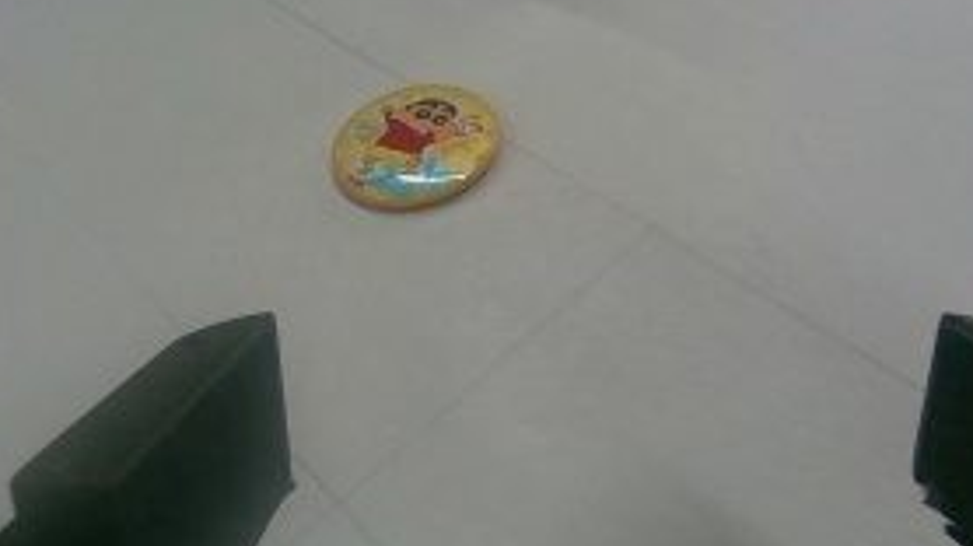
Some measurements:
> Can I get the width of the round cartoon badge in centimetres? No need to be exact.
4 cm
> What's the z-distance of the round cartoon badge from the camera in centimetres? No need to be exact.
19 cm
